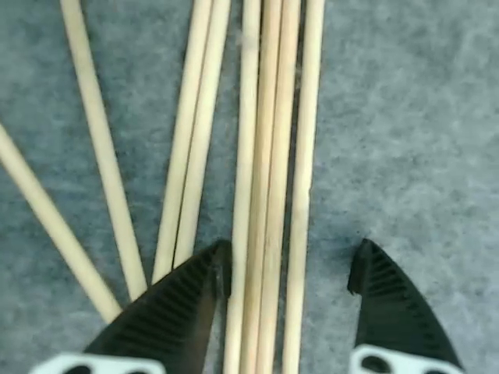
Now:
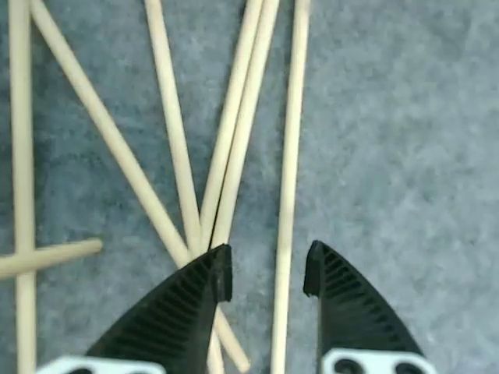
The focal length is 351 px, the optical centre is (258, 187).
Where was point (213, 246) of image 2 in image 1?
hidden
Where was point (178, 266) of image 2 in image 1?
hidden
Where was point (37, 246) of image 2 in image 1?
out of view
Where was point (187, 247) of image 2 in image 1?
hidden
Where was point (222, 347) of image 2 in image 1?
out of view
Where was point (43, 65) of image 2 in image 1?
out of view
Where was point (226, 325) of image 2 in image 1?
out of view
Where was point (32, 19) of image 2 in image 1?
out of view
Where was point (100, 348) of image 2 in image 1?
on the gripper
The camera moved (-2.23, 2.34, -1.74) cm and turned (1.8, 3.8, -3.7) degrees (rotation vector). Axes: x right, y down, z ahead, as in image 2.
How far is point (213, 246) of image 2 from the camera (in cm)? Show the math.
Same point in image 1: hidden, so can't triangulate
Depth ≈ 13.1 cm
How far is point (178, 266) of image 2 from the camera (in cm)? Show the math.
Same point in image 1: hidden, so can't triangulate
Depth ≈ 13.0 cm
